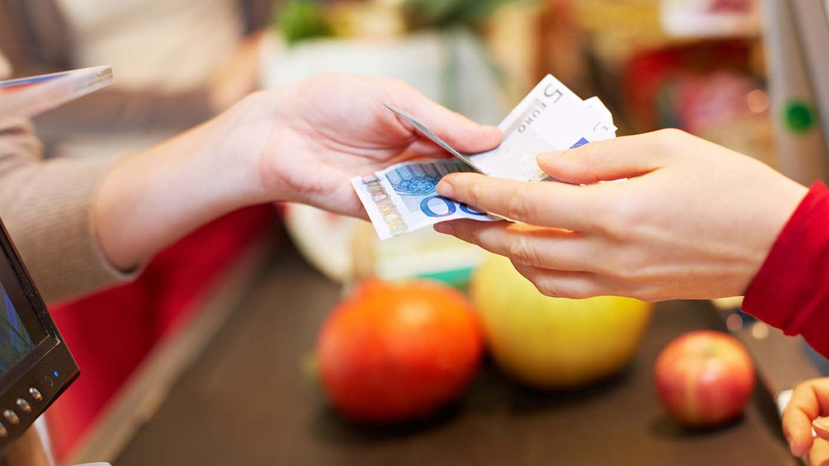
The point at column 488, row 145 or the point at column 282, row 364, farther from camera? The point at column 282, row 364.
At what distance from the camera does the small red apple near column 703, row 378 appear? A rough figure will do. 76 centimetres.
How far does the camera sit from the point at column 410, row 362? A rough figure will do. 82 centimetres.
Tell me how far into the scene the point at column 615, row 380 sits, measured from the camera. A rough figure will do. 86 centimetres.
